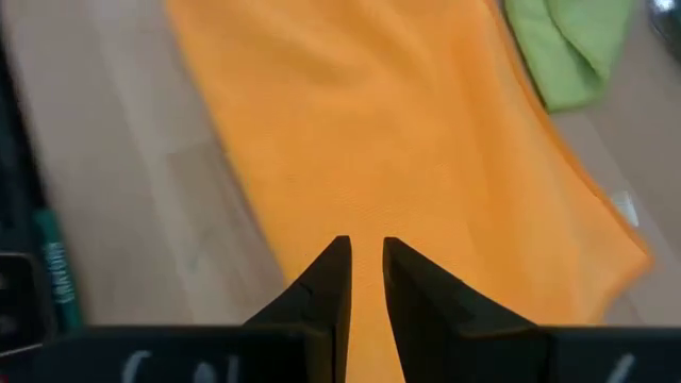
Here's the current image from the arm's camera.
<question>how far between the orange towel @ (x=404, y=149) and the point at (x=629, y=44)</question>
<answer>I'd say 8.1 inches.</answer>
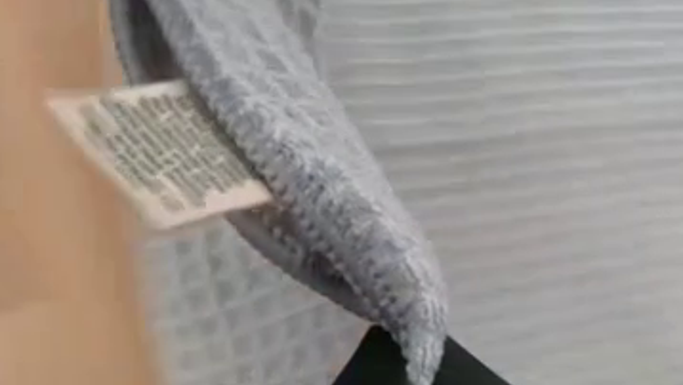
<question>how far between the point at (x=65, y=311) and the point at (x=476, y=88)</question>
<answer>I'd say 5.7 inches.</answer>
